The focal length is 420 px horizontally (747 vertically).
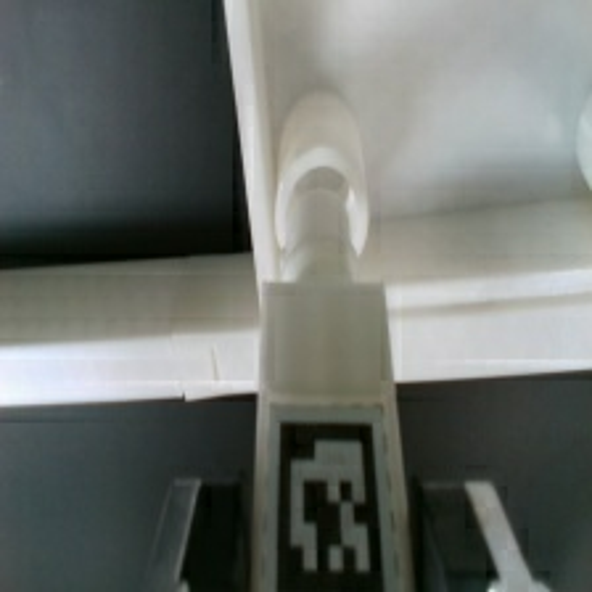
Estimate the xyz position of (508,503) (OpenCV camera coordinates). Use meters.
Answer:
(0.124, 0.071, 0.249)

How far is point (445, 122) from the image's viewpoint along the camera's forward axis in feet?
0.529

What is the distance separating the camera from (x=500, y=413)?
0.726 ft

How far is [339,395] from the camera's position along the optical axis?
0.264ft

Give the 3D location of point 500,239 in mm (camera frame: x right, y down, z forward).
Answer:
(78, -11, 163)

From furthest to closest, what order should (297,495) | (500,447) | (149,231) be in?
(500,447), (149,231), (297,495)

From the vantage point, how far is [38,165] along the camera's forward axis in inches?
6.94

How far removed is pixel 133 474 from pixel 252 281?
0.124 metres

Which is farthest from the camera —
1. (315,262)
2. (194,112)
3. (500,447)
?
(500,447)

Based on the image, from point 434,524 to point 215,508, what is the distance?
0.129 feet

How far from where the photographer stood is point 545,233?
0.531 feet

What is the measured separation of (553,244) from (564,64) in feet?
0.122

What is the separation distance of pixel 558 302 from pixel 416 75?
0.240 ft

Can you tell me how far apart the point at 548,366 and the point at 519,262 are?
0.031m

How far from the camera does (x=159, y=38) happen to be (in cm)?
15.5

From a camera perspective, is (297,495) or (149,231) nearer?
(297,495)

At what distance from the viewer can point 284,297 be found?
0.087 m

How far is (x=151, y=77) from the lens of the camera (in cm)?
16.1

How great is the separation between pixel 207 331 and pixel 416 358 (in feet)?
0.284

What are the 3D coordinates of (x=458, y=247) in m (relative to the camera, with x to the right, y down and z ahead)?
(0.062, -0.010, 0.164)

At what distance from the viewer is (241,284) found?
0.588ft

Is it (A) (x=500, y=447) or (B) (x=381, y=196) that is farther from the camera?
(A) (x=500, y=447)

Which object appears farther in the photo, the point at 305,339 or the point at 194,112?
the point at 194,112
